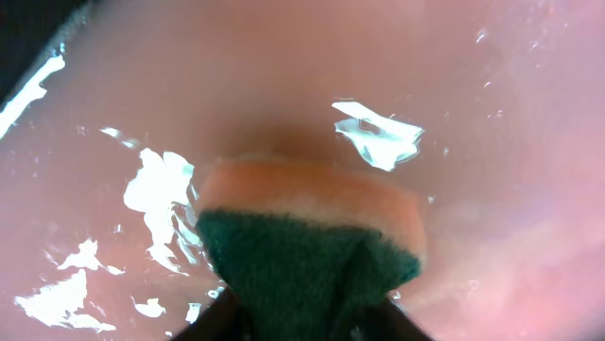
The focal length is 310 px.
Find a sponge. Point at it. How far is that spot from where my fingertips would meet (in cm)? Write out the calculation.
Where the fingertips would meet: at (300, 280), depth ≈ 9.5 cm
Sponge: at (309, 227), depth ≈ 7.4 cm
Forward = object depth - fingertip depth = 7.4 - 9.5 = -2.1 cm
Right of the fingertips ≈ 0.2 cm
Down from the fingertips ≈ -2.0 cm
Total distance = √(forward² + right² + down²) = √((-2.1)² + 0.2² + (-2.0)²) = 2.9 cm
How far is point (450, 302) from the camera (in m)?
0.099
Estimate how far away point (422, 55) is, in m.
0.071
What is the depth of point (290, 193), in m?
0.076
